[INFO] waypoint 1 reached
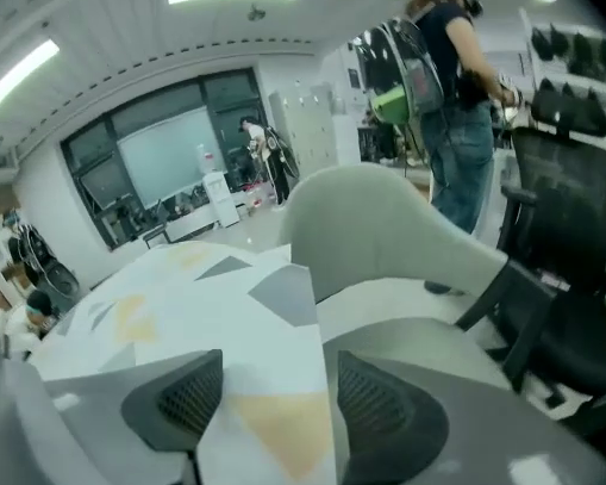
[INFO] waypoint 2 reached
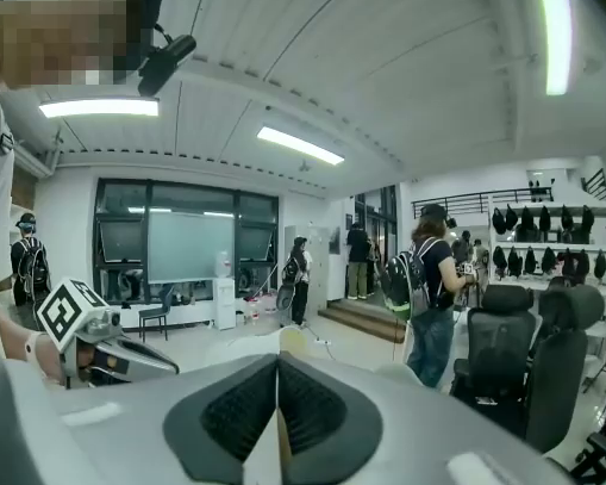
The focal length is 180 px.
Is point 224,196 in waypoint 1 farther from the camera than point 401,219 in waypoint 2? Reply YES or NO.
NO
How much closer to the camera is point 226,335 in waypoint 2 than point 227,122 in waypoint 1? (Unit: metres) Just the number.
0.39
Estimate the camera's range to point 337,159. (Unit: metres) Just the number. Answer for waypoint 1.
3.21
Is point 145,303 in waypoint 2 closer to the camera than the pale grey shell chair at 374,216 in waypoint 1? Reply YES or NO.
NO
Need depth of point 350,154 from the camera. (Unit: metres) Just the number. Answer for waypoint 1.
3.30
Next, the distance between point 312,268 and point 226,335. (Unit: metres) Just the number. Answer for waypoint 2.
2.04
